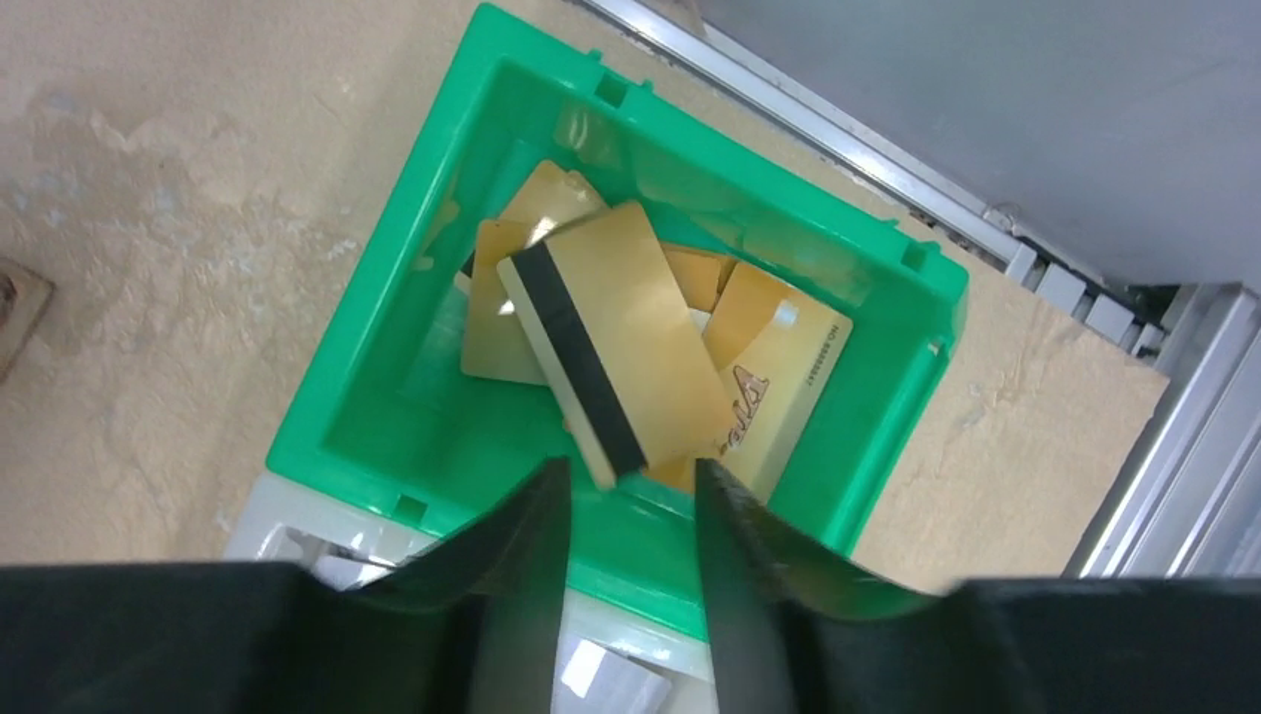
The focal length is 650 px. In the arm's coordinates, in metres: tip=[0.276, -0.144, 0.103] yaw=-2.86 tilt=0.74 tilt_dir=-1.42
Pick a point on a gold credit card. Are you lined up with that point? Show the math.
Gold credit card: pixel (589, 281)
Going straight down, the gripper lands at: (610, 427)
Error right in the picture ≈ -0.007 m
Error up in the picture ≈ 0.049 m
Picture right, in the arm's axes = (cos(yaw), sin(yaw)) = (cos(-2.86), sin(-2.86)) = (-0.961, -0.278)
Picture up, in the arm's axes = (-sin(yaw), cos(yaw)) = (0.278, -0.961)
Move = error right × picture right + error up × picture up = -0.007 × (-0.961, -0.278) + 0.049 × (0.278, -0.961) = (0.020, -0.045) m
Target = tip + move = (0.276, -0.144) + (0.020, -0.045) = (0.296, -0.189) m
Distance to move = √(0.020² + (-0.045)²) = 0.049 m
Lined up (within 0.02 m)? 0.049 ≥ 0.02, so no
